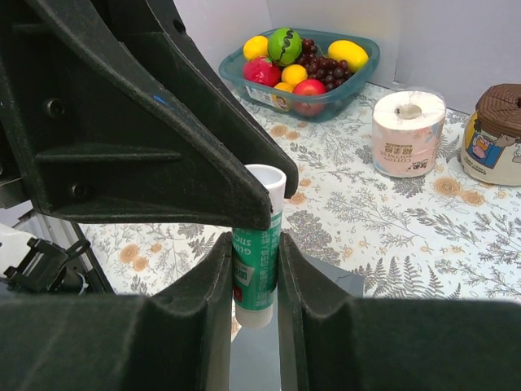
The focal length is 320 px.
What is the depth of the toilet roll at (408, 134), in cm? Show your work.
Physical size ≈ 14.2 cm
Opposite edges: (407, 177), (410, 92)
Size in pixels = √((410 - 407)² + (177 - 92)²) = 85 px
Distance = focal length · physical size / size in pixels = 320 · 14.2 / 85 = 53.5 cm
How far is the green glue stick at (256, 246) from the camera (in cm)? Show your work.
Physical size ≈ 1.7 cm
Opposite edges: (233, 244), (278, 248)
Size in pixels = √((278 - 233)² + (248 - 244)²) = 45 px
Distance = focal length · physical size / size in pixels = 320 · 1.7 / 45 = 12.1 cm
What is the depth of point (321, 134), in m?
0.680
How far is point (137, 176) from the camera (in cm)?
11.4
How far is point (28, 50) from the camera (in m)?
0.097
